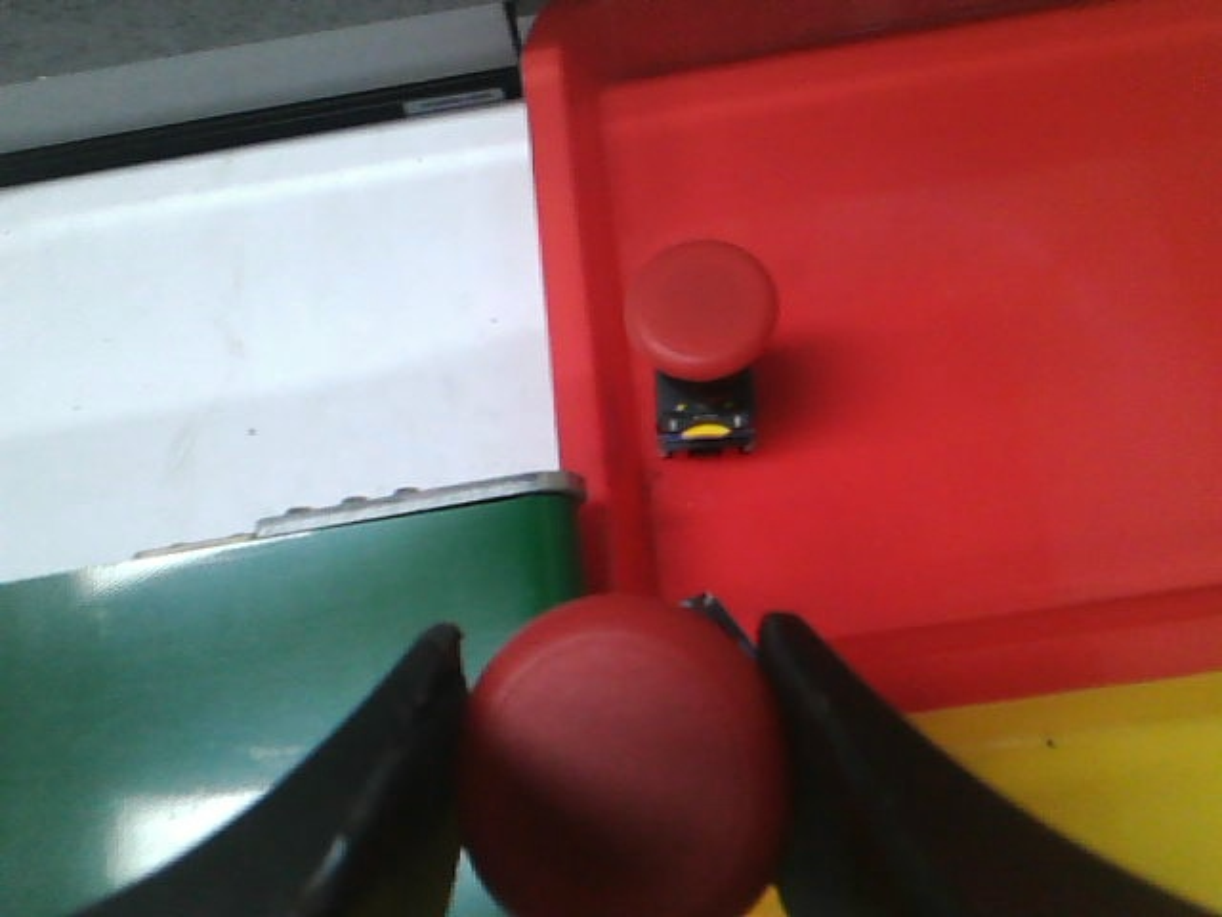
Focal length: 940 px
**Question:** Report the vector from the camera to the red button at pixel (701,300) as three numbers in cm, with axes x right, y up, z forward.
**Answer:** 2.4, 3.4, 23.5

